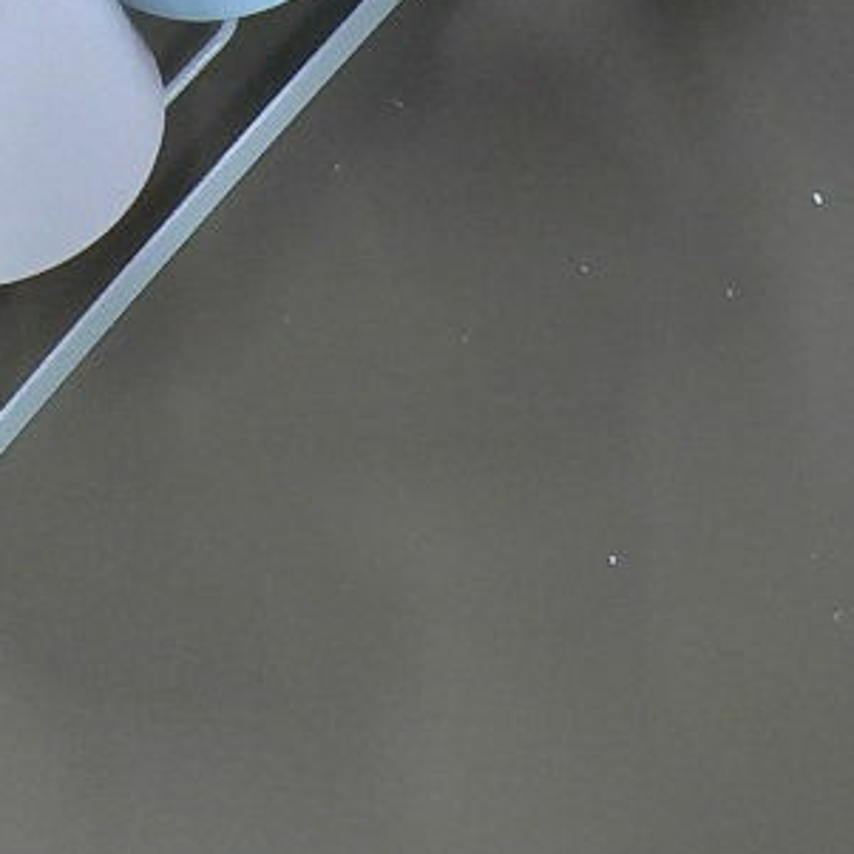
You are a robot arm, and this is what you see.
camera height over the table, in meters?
About 0.344m
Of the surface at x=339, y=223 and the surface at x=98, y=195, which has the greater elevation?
The surface at x=98, y=195
